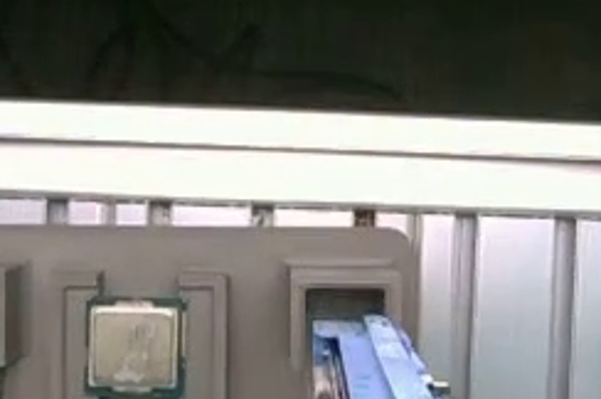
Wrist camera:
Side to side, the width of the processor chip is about 3.4 cm.
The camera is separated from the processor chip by 36.0 cm.
